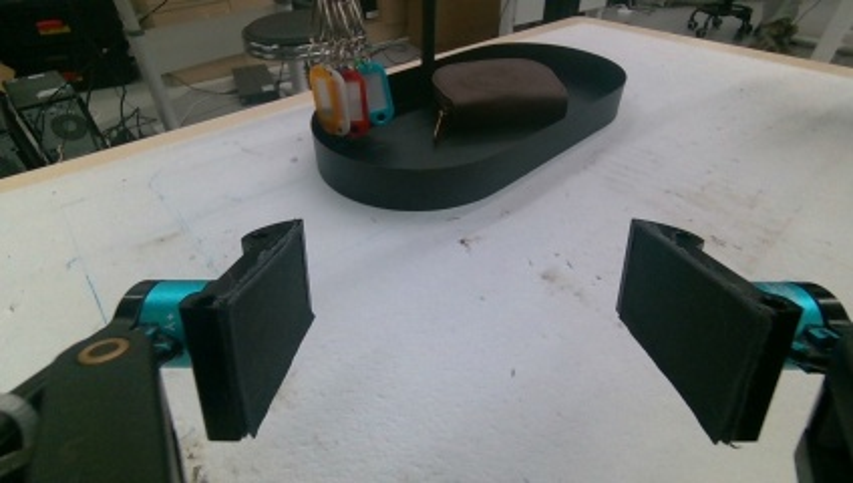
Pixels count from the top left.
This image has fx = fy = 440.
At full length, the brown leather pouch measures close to 0.106 m.
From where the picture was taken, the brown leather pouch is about 0.352 m away.
